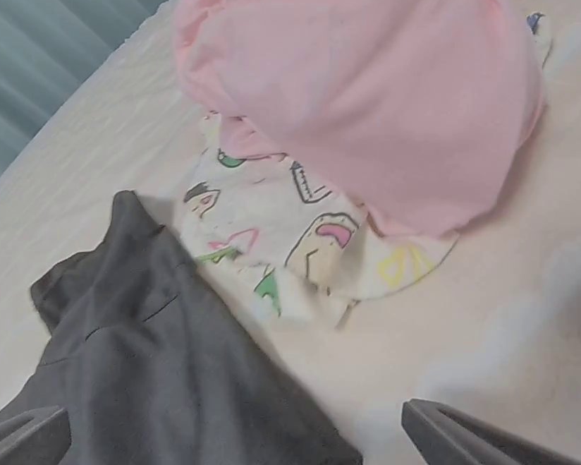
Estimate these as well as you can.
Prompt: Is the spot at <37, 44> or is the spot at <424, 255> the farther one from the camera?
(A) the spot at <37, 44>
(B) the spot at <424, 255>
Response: A

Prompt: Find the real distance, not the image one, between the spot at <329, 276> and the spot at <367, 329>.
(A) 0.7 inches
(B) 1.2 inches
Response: B

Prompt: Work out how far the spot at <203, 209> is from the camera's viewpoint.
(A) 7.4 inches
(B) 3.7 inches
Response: A

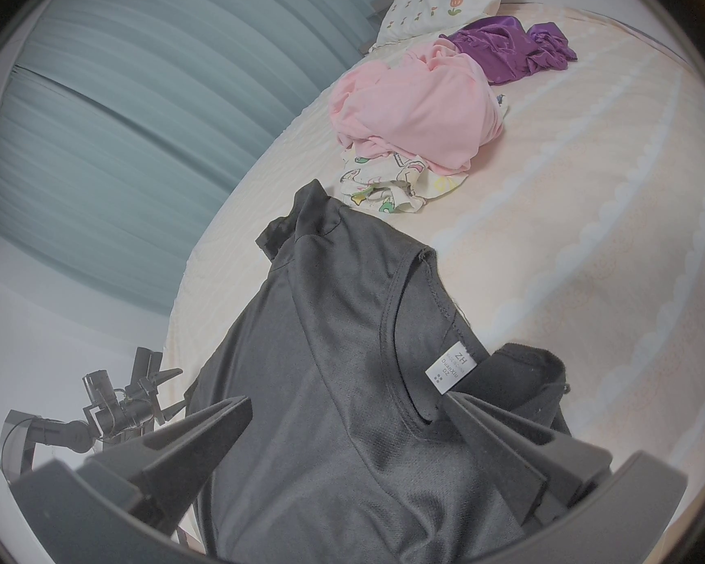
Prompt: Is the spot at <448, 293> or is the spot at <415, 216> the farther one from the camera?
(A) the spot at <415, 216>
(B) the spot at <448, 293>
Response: A

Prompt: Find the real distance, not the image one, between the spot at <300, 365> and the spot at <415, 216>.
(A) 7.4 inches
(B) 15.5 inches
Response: A

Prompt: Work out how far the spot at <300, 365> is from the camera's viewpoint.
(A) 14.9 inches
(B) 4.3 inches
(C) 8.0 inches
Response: C

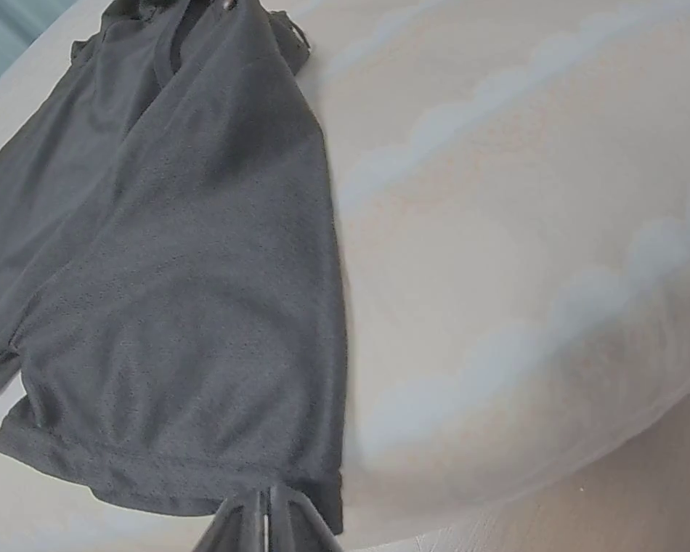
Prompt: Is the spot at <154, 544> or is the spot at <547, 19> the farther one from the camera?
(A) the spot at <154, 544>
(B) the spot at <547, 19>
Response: B

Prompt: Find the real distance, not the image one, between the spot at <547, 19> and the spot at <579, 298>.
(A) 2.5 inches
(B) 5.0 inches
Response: B

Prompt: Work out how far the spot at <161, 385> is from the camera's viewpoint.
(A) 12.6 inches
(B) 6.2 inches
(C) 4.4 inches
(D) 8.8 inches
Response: C

